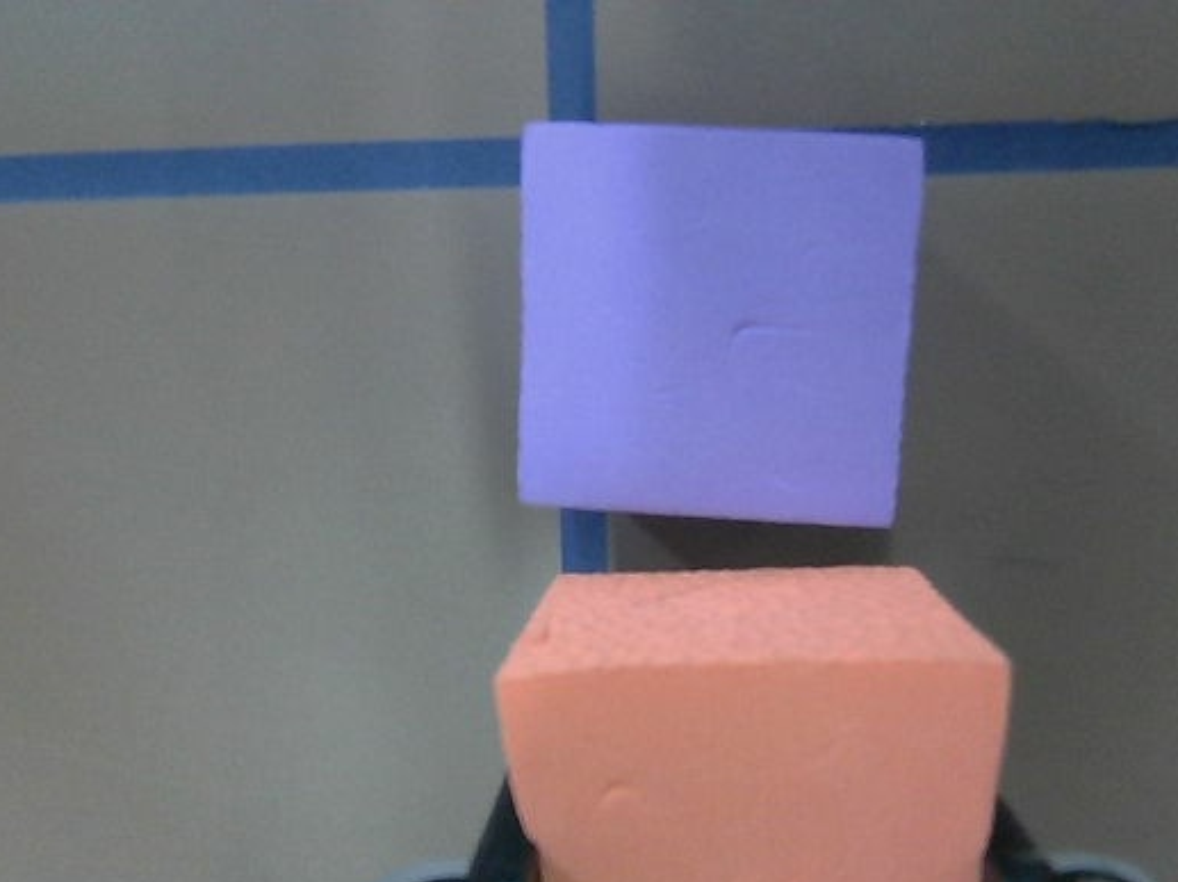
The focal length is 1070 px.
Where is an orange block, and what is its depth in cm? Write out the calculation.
Location: (755, 753)
Opposite edges: (527, 830), (987, 830)
Size in the image = 987 − 527 = 460 px
Actual size ≈ 5.3 cm
Distance = focal length × actual size ÷ size in the image = 1070 × 5.3 ÷ 460 = 12.3 cm
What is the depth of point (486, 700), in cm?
24.1
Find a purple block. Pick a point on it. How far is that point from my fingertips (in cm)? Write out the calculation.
Where the fingertips would meet: pixel (742, 802), depth ≈ 15.9 cm
Purple block: pixel (721, 274), depth ≈ 15.8 cm
Forward = object depth − fingertip depth = 15.8 − 15.9 = -0.1 cm
Right of the fingertips ≈ -0.3 cm
Down from the fingertips ≈ -7.8 cm
Distance = √(forward² + right² + down²) = √((-0.1)² + (-0.3)² + (-7.8)²) = 7.8 cm
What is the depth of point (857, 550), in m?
0.230
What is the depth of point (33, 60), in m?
0.225
